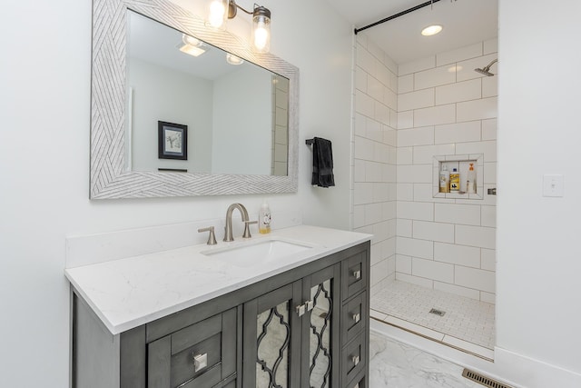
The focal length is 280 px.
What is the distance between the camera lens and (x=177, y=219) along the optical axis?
1.21m

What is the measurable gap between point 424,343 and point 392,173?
1672 mm

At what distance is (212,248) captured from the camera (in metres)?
1.20

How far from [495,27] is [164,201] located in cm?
286

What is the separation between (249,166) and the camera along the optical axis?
150 cm

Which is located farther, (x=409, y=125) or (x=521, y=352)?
(x=409, y=125)

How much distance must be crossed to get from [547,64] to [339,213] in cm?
147

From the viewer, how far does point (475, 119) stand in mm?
2621

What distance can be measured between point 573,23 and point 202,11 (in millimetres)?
1838

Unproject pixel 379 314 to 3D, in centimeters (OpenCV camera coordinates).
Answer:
(73, 99, 231)

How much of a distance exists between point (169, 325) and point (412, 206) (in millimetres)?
2843

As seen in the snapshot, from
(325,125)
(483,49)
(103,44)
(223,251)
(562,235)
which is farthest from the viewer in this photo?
(483,49)

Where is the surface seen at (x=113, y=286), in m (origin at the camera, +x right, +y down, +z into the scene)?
(-0.49, 0.25, 0.77)

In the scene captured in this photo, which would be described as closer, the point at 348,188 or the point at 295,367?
the point at 295,367

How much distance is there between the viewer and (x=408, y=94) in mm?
3021

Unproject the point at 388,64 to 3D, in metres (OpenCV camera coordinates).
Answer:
(1.01, -1.33, 2.89)

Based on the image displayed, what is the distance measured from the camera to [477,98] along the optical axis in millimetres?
2600

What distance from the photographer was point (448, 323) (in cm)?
219

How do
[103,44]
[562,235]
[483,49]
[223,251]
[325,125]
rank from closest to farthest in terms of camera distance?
[103,44] < [223,251] < [562,235] < [325,125] < [483,49]

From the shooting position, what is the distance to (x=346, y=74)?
2.26m

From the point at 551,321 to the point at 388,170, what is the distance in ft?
5.71

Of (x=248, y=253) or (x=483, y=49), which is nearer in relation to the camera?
(x=248, y=253)

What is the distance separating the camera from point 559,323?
1479 mm
